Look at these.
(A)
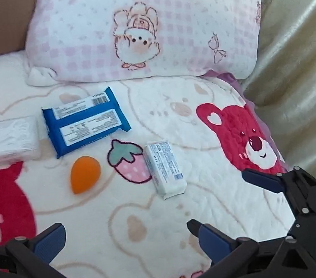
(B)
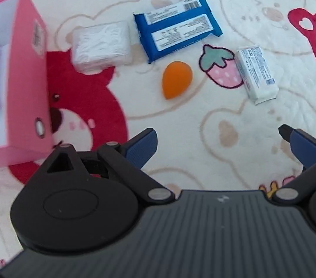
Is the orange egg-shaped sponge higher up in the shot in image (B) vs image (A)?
yes
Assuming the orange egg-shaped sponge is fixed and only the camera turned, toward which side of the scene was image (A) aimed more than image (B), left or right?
right
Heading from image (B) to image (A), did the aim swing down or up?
up
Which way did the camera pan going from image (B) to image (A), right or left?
right
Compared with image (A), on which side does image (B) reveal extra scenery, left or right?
left
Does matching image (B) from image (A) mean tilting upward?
no
